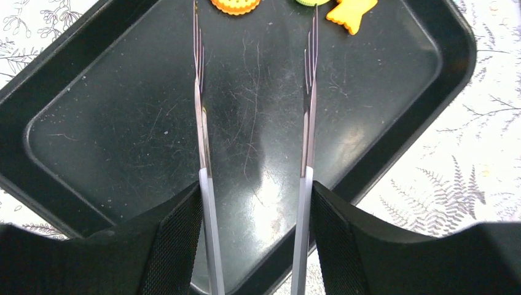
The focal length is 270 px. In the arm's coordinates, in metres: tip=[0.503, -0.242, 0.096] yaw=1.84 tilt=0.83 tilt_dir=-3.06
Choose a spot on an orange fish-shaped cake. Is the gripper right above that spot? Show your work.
Orange fish-shaped cake: at (352, 14)
Spot straight below the gripper: (240, 167)
Error right in the image ~ 0.091 m
Error up in the image ~ 0.126 m
Image right, in the arm's axes = (cos(yaw), sin(yaw)) = (cos(1.84), sin(1.84)) = (-0.266, 0.964)
Image up, in the arm's axes = (-sin(yaw), cos(yaw)) = (-0.964, -0.266)
Move = error right * image right + error up * image up = 0.091 * (-0.266, 0.964) + 0.126 * (-0.964, -0.266) = (-0.146, 0.054) m
New position = tip + move = (0.503, -0.242) + (-0.146, 0.054) = (0.357, -0.188) m
Length of the move = sqrt((-0.146)**2 + 0.054**2) = 0.156 m
Lined up (within 0.02 m)? 0.156 >= 0.02, so no
